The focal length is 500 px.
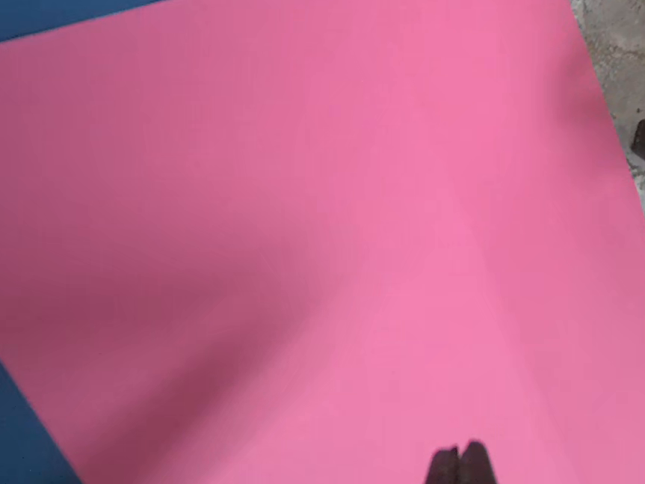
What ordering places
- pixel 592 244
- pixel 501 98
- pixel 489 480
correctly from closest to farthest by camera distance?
pixel 489 480, pixel 501 98, pixel 592 244

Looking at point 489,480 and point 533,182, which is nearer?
point 489,480

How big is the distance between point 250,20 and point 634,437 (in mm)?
212

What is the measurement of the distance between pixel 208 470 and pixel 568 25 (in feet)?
0.62

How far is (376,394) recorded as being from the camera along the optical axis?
148mm

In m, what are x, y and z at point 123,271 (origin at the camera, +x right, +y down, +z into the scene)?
(-0.039, 0.005, 0.123)

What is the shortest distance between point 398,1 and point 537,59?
0.212 ft

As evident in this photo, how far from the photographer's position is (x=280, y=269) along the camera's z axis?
136 millimetres

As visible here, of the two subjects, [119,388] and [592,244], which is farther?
[592,244]

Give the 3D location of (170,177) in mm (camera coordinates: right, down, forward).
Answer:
(-32, -14, 126)

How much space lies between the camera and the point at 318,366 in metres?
0.14

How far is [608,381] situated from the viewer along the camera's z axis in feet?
0.63

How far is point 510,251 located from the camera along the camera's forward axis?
6.65 inches

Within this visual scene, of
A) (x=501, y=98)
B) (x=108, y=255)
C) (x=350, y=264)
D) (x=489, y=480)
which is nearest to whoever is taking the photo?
(x=489, y=480)

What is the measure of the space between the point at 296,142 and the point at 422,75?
47 millimetres

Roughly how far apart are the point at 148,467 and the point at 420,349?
7.1cm

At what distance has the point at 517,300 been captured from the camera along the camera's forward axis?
0.560ft

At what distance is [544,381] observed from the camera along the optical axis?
0.18m

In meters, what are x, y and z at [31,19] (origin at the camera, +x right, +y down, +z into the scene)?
(-0.056, -0.042, 0.115)

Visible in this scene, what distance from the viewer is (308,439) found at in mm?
140

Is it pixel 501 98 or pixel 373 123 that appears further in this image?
pixel 501 98

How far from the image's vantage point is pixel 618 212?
197 millimetres

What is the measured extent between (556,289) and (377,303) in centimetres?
7.8
